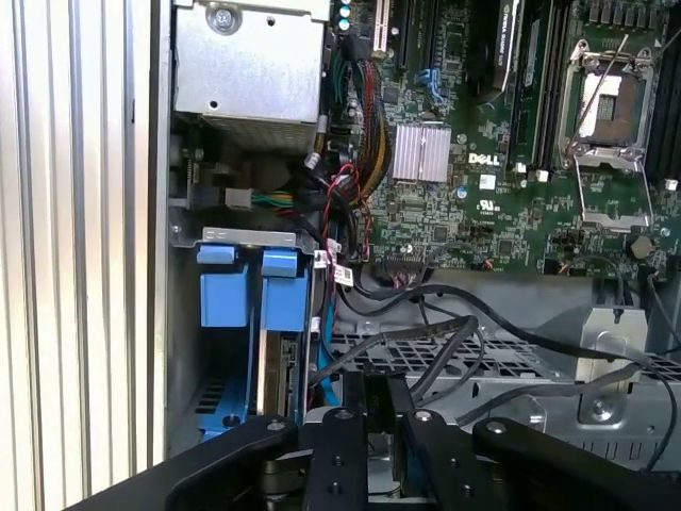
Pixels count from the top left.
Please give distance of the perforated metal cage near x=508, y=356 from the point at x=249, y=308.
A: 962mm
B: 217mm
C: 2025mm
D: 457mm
B
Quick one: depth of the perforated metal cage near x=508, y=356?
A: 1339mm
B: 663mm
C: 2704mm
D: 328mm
D
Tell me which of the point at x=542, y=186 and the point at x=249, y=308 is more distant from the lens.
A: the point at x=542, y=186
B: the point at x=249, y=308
A
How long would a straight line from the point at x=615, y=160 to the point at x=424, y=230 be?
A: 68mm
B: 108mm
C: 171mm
C
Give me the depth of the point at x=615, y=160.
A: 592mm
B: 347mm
B
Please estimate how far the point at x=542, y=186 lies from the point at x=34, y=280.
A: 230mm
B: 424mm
B
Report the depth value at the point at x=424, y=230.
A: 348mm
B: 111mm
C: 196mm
A
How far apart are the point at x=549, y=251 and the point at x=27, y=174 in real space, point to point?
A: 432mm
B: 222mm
A
